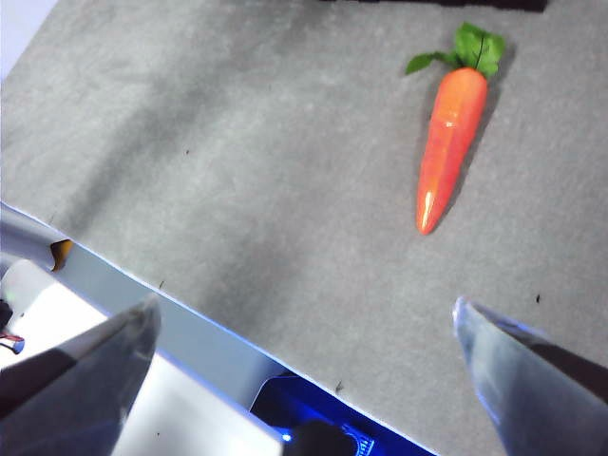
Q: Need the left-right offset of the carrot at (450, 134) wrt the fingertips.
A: Right: 11 centimeters
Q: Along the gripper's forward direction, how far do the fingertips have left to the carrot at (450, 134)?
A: Approximately 24 centimeters
